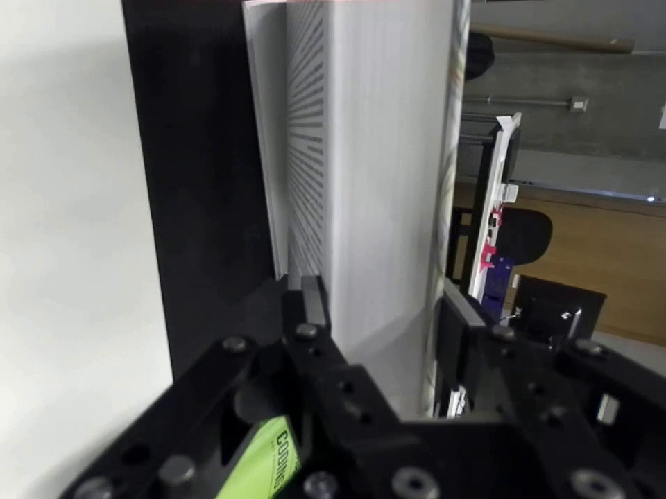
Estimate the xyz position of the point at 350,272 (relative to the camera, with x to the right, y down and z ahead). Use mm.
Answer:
(5, 7, 152)

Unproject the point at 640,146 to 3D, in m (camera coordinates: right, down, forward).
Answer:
(1.863, -0.630, 3.124)

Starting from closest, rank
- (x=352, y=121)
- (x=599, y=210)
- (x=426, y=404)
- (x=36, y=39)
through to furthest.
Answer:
(x=352, y=121) → (x=426, y=404) → (x=36, y=39) → (x=599, y=210)

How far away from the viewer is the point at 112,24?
23.3 cm

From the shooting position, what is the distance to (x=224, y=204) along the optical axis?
0.351m

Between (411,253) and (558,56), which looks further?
(558,56)

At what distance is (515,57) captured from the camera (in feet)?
10.558

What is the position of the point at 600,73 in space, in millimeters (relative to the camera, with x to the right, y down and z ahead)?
(1612, -1075, 3084)

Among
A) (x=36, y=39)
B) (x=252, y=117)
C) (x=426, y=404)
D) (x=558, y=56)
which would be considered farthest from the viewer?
(x=558, y=56)

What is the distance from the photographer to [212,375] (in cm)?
10.5

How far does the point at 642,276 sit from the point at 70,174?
13.866ft

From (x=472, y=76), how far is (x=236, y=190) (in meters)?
3.226

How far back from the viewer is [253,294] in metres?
0.416

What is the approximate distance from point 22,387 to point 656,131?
11.826 ft

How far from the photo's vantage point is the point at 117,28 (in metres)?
0.236

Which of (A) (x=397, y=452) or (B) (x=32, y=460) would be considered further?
(B) (x=32, y=460)

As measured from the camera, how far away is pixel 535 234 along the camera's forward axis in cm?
336.1

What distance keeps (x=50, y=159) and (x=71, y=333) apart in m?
0.095

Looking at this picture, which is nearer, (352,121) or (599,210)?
(352,121)

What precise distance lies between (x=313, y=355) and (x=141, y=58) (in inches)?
8.58

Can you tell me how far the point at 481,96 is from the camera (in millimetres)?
3350

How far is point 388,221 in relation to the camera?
148 millimetres

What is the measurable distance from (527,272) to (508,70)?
63.34 inches
